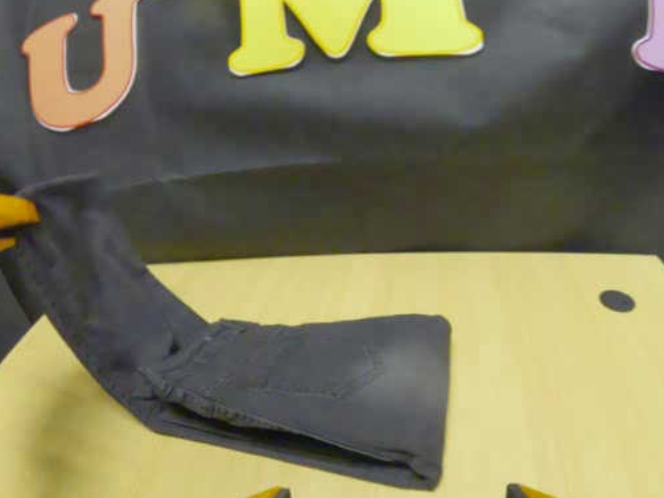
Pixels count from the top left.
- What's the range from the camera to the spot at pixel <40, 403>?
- Depth: 46.9 cm.
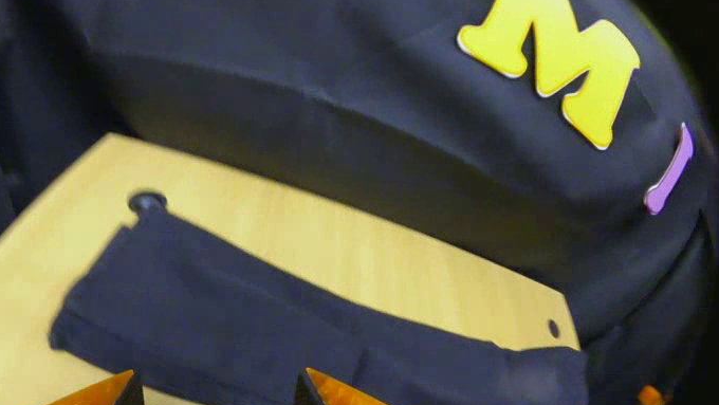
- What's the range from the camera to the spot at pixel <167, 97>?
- Depth: 44.8 cm.
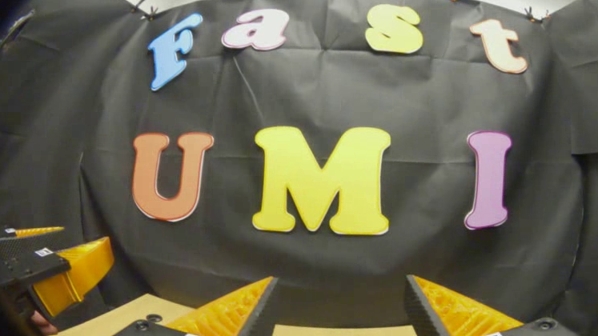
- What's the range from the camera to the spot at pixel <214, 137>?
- Depth: 72.6 cm.
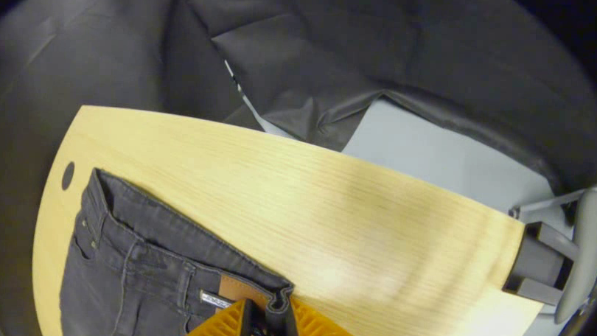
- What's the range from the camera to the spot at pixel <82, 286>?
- Depth: 15.6 cm.
